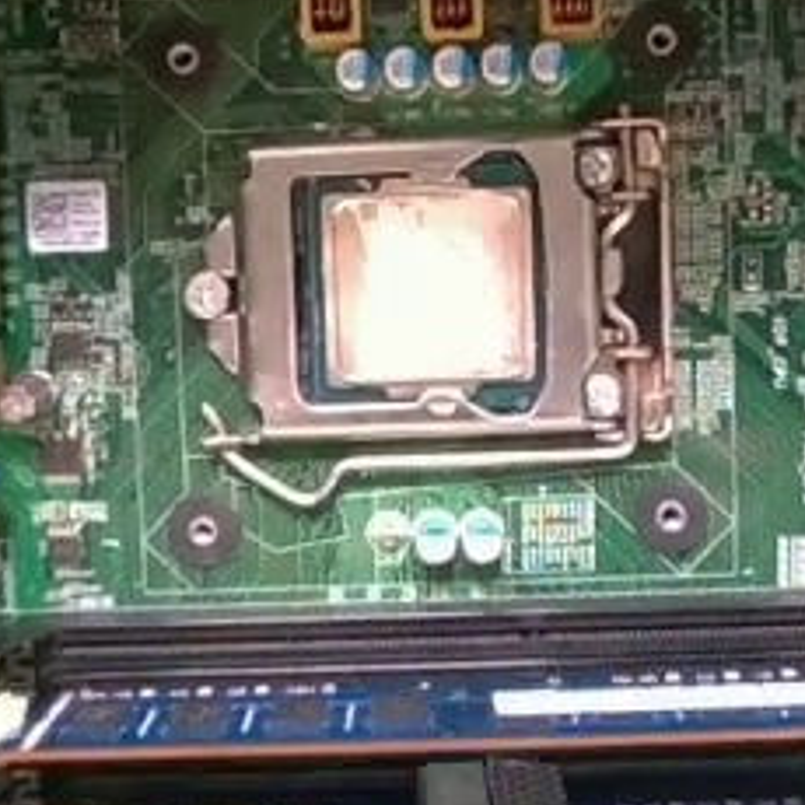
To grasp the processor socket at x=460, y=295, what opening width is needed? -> 50 mm
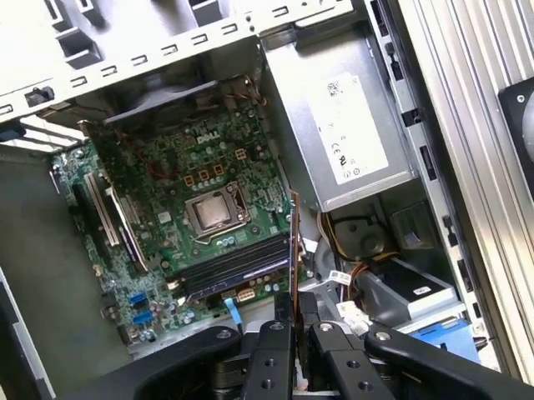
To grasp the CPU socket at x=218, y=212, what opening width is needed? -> 66 mm
